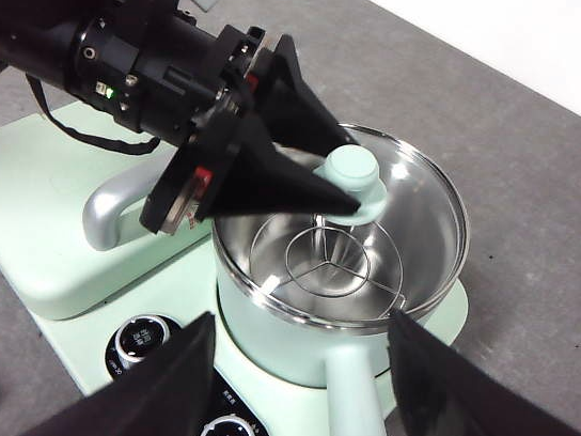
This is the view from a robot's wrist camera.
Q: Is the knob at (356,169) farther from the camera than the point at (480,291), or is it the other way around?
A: The point at (480,291).
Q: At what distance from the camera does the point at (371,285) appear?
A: 33.7 cm.
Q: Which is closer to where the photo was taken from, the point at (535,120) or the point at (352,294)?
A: The point at (352,294).
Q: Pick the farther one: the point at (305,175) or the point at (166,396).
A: The point at (305,175).
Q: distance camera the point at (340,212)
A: 25.6 cm.
